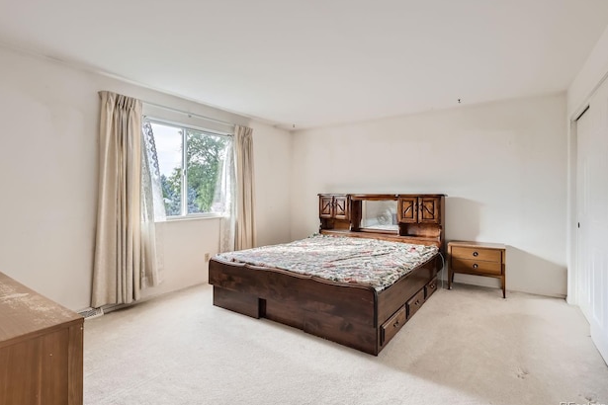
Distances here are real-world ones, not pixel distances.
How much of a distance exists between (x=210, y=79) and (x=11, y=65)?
156 centimetres

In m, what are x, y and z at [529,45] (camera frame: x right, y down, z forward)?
(1.75, -1.22, 2.40)

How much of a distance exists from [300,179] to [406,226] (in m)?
2.06

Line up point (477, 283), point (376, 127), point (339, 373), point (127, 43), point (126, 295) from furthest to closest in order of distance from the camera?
1. point (376, 127)
2. point (477, 283)
3. point (126, 295)
4. point (127, 43)
5. point (339, 373)

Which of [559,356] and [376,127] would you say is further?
[376,127]

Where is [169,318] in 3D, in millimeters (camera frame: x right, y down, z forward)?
(-1265, 1094, 2927)

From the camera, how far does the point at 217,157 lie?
433cm

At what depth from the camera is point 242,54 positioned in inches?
102

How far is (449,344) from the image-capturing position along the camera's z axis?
240cm

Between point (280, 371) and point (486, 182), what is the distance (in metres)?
3.36

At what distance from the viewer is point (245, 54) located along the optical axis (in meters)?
2.60

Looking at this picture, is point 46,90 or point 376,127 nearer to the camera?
point 46,90

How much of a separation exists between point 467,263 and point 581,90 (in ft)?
6.59

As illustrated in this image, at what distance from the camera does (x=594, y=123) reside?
2511mm

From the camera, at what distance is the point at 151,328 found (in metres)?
2.71

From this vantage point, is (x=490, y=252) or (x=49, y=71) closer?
(x=49, y=71)

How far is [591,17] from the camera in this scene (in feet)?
6.56

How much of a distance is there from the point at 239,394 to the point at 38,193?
8.00 feet

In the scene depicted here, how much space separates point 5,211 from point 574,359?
4.45m

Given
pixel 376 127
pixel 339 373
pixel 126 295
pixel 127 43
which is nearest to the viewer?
pixel 339 373

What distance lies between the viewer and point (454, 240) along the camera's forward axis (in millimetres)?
4083

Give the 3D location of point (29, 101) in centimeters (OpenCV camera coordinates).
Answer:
(-233, -86, 265)

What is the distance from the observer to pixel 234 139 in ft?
14.5
